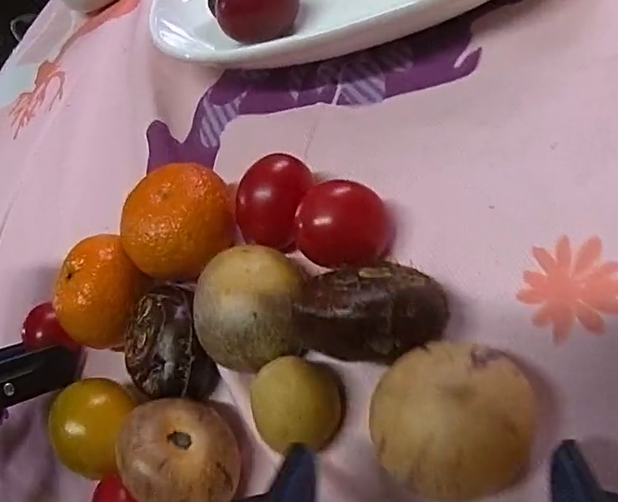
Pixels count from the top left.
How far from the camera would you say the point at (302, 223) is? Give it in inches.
About 6.3 in

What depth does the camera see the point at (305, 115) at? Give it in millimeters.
About 215 mm

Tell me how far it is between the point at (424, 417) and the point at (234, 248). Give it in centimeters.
About 8.6 cm

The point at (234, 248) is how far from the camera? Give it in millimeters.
About 167 mm

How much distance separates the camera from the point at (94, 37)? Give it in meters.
About 0.388 m

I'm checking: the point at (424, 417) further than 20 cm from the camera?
No

